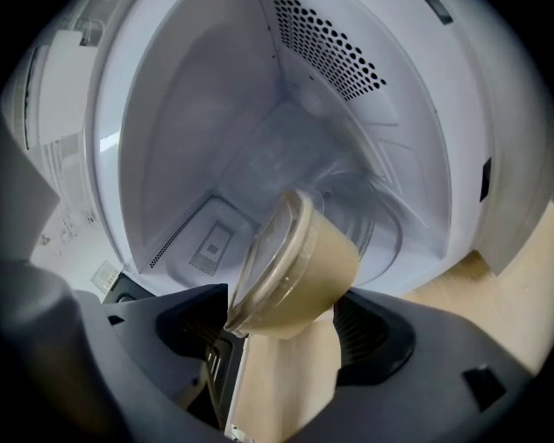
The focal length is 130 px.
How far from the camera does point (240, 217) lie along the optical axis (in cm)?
35.0

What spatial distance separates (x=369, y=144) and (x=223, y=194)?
31.1 centimetres

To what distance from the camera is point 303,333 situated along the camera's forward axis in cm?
14.2

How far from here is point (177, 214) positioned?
0.20 metres

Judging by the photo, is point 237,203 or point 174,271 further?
point 237,203

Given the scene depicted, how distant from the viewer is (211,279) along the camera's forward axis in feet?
0.75

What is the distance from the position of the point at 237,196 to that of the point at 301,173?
0.17m

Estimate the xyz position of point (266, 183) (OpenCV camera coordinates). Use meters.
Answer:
(-0.024, -0.089, 0.303)

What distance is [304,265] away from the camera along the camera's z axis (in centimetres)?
5.7

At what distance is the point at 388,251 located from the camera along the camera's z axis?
0.09 metres

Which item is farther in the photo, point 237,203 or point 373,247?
point 237,203

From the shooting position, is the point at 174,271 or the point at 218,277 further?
the point at 218,277

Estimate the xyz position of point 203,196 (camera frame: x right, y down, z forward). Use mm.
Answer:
(-162, -54, 268)

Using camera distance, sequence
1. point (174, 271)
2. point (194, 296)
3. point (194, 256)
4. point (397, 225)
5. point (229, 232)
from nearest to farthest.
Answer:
point (194, 296) < point (397, 225) < point (174, 271) < point (194, 256) < point (229, 232)

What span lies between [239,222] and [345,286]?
1.038ft

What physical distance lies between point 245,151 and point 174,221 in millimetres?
195

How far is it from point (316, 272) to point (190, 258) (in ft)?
0.80

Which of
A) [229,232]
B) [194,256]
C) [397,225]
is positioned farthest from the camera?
[229,232]

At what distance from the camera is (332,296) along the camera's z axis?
0.214 feet

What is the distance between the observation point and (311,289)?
6.0cm

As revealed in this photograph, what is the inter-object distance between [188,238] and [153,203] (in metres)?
0.11

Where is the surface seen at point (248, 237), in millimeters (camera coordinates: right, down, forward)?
(-76, 42, 346)

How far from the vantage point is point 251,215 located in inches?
14.12
